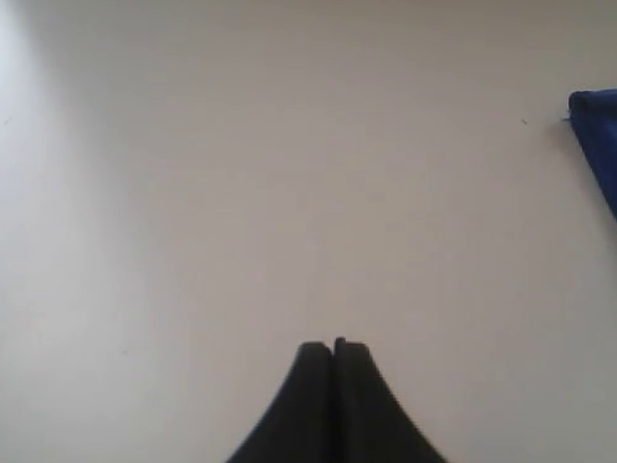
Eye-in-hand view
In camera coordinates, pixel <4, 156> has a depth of 400 millimetres.
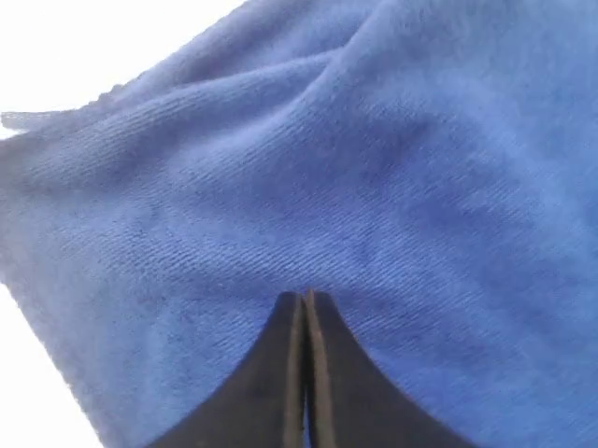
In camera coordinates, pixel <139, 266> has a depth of 132 millimetres.
